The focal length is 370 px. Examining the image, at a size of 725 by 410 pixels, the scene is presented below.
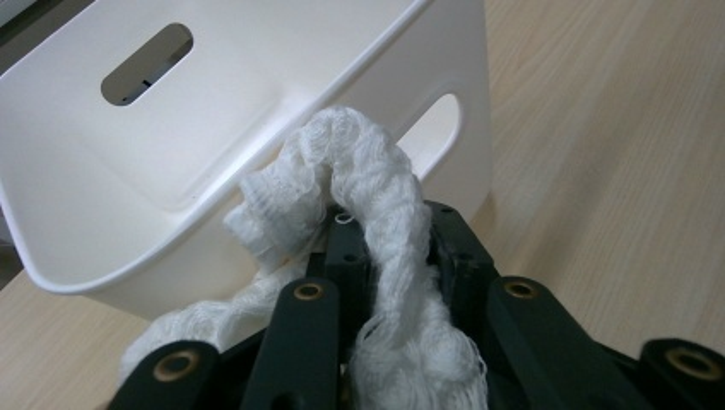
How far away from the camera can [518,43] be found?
295mm

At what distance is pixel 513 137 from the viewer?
0.817 ft

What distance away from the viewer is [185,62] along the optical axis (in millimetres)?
289

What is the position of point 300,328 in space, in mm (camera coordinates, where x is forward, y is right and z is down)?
(61, -10, 20)

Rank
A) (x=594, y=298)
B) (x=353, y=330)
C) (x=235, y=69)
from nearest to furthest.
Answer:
(x=353, y=330)
(x=594, y=298)
(x=235, y=69)

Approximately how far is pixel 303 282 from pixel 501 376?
4.0 cm

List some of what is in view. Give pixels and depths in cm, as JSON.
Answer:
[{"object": "bin", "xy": [171, 146], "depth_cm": 30.6}, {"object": "twisted white gauze cloth", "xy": [377, 193], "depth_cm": 9.1}]

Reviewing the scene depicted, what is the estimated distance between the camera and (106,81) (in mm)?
271

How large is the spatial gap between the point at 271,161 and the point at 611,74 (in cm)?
25.6

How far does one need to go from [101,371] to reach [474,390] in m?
0.301

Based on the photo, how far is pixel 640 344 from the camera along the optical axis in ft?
0.540

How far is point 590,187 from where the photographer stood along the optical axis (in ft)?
0.696

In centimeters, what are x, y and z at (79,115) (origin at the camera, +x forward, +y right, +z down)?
(26.3, -20.3, -6.5)

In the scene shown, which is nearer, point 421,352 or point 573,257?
point 421,352

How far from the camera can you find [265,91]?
1.095 feet

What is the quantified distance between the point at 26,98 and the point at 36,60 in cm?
2.7

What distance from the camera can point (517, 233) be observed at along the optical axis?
21.3cm

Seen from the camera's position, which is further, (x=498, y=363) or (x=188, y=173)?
(x=188, y=173)
